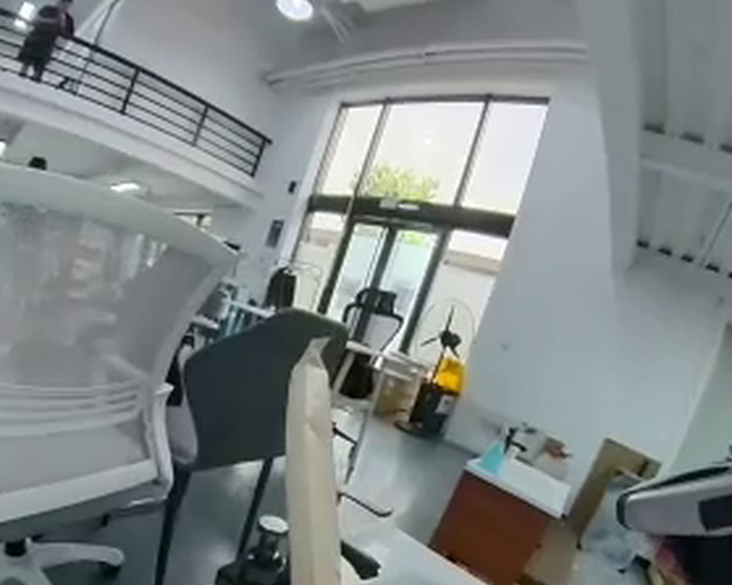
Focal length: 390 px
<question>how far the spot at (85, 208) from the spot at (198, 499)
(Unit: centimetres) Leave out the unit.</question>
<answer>129.4</answer>
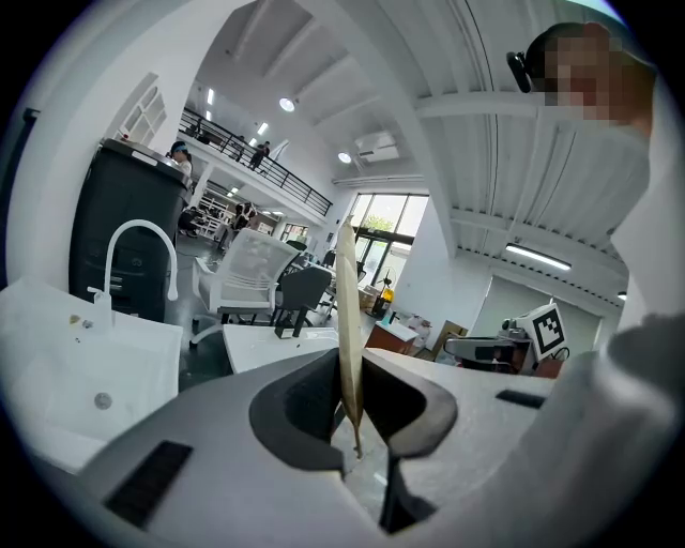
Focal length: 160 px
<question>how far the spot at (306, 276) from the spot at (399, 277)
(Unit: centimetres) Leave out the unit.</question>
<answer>406.4</answer>
